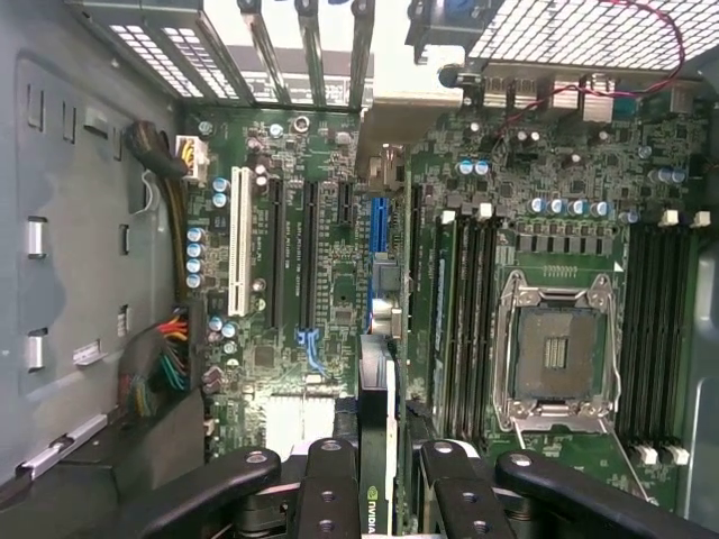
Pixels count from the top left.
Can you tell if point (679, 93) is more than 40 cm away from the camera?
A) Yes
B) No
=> B
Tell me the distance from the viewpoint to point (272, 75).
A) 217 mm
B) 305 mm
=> A
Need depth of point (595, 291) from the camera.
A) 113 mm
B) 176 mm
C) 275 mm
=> C
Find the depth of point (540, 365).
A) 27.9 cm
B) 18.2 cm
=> A
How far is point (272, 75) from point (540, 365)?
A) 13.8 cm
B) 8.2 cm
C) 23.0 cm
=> C
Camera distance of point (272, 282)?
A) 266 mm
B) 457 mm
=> A
